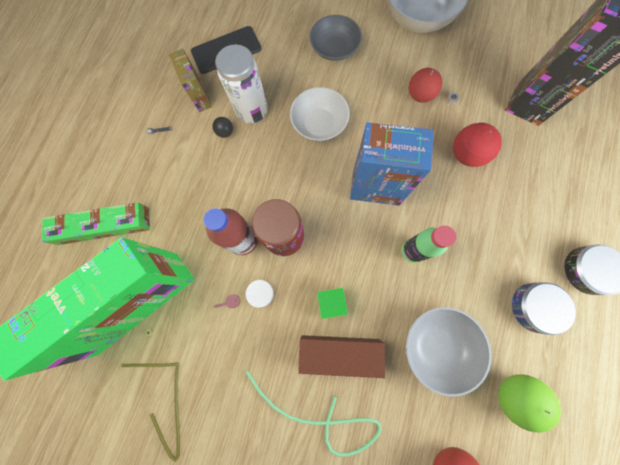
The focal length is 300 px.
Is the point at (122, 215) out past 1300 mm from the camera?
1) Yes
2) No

2

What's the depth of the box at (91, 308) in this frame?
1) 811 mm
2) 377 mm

2

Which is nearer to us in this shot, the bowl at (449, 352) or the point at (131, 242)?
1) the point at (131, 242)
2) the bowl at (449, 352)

1

